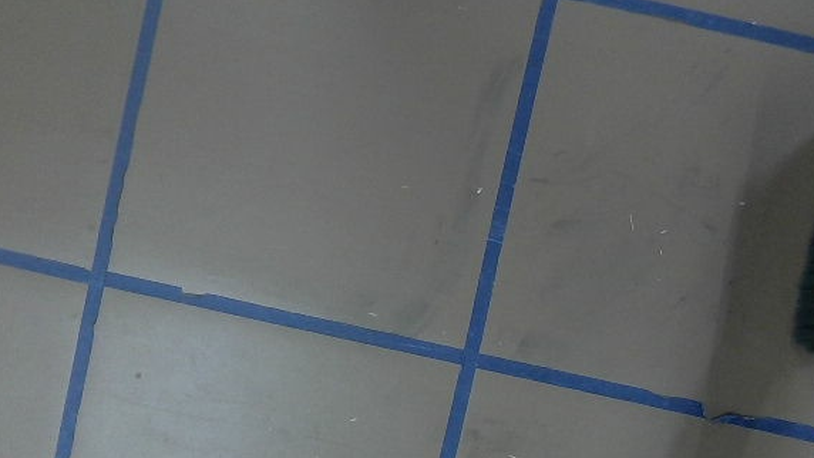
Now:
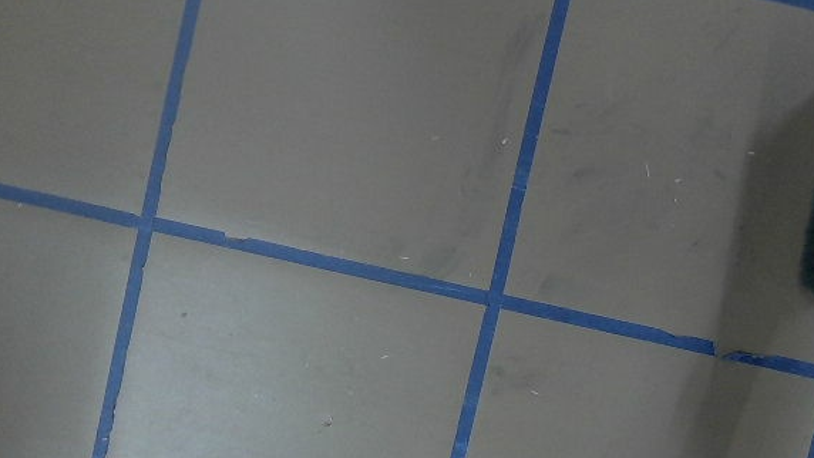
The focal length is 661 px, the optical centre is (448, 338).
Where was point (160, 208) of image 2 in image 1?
[112, 262]
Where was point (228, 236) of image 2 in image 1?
[184, 292]
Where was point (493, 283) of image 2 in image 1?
[468, 341]
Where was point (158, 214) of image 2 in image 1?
[110, 268]
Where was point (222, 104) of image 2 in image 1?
[178, 151]
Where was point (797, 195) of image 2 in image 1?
[790, 248]
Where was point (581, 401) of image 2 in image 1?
out of view
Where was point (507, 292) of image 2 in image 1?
[483, 350]
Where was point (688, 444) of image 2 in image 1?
out of view
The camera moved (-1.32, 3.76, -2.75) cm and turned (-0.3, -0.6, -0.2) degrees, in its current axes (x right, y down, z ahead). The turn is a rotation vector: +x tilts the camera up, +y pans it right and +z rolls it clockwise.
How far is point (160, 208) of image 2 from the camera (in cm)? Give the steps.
In image 1: (112, 262)
Lens distortion: small
Without the rotation = (112, 262) rotated by (0.3, 0.6, 0.2) degrees = (121, 258)
Shift in y = 258 − 208 = 50 px
Pixels from centre = 258 − 338 = -80 px
Depth = (focal length × move down − pixels from centre × move ahead) / shift = (661 × 3.76 − (-80) × (-2.75)) / 50 = (2485.36 − 220) / 50 = 2265.36 / 50 = 45.3 cm
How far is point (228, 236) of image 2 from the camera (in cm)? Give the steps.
In image 1: (184, 292)
Lens distortion: small
Without the rotation = (184, 292) rotated by (0.3, 0.6, 0.2) degrees = (192, 288)
Shift in y = 288 − 236 = 52 px
Pixels from centre = 288 − 338 = -50 px
Depth = (focal length × move down − pixels from centre × move ahead) / shift = (661 × 3.76 − (-50) × (-2.75)) / 52 = (2485.36 − 137.5) / 52 = 2347.86 / 52 = 45.2 cm
